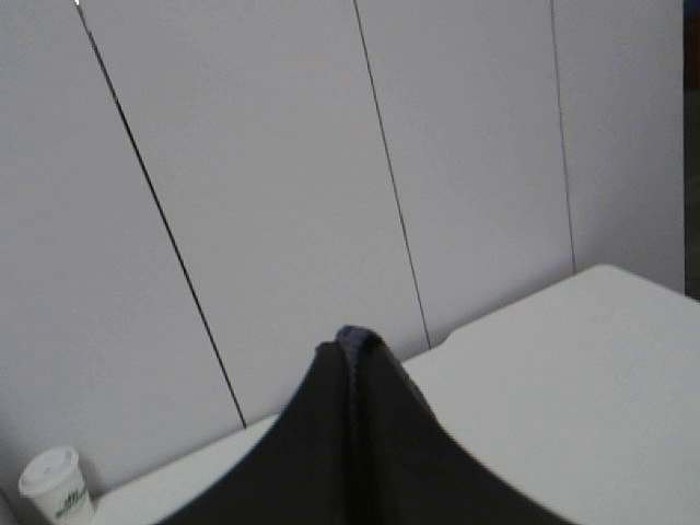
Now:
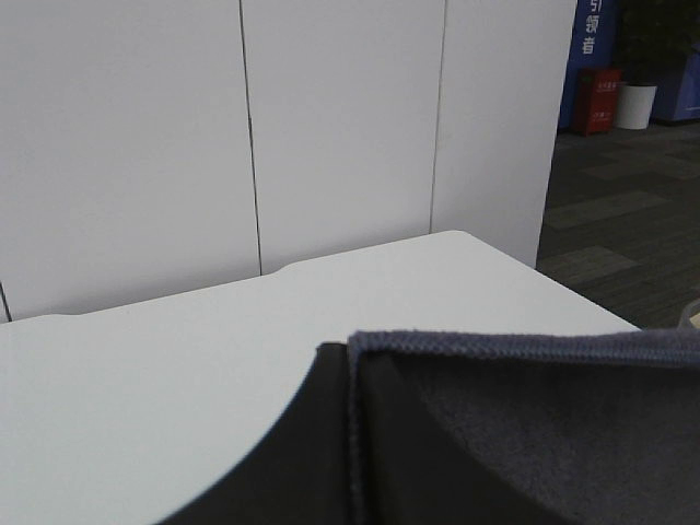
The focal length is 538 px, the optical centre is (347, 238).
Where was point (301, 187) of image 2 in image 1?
[451, 259]
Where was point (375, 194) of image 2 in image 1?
[518, 247]
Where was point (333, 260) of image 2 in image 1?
[492, 317]
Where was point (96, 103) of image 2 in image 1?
[285, 239]
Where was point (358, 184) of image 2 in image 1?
[500, 243]
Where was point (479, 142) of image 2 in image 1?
[608, 174]
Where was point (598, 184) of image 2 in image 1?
out of view
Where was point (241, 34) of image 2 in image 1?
[383, 152]
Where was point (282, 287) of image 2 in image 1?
[456, 353]
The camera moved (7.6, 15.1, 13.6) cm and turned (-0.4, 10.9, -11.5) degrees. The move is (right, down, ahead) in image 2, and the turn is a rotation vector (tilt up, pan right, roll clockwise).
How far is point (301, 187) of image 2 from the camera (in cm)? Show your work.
Match in image 1: (451, 259)
Lens distortion: small
Corrected for the turn = (451, 259) rotated by (0.4, -10.9, 11.5) degrees = (342, 265)
Parallax in y = 265 - 187 = 78 px
Pixels from centre = 265 - 238 = 27 px
Depth = (focal length × move down - pixels from centre × move ahead) / parallax = (538 × 15.1 - 27 × 13.6) / 78 = (8123.8 - 367.2) / 78 = 7756.6 / 78 = 99.4 cm
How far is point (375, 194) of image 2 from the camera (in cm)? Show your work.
Match in image 1: (518, 247)
Lens distortion: small
Corrected for the turn = (518, 247) rotated by (0.4, -10.9, 11.5) degrees = (407, 266)
Parallax in y = 266 - 194 = 72 px
Pixels from centre = 266 - 238 = 28 px
Depth = (focal length × move down - pixels from centre × move ahead) / parallax = (538 × 15.1 - 28 × 13.6) / 72 = (8123.8 - 380.8) / 72 = 7743 / 72 = 107.5 cm
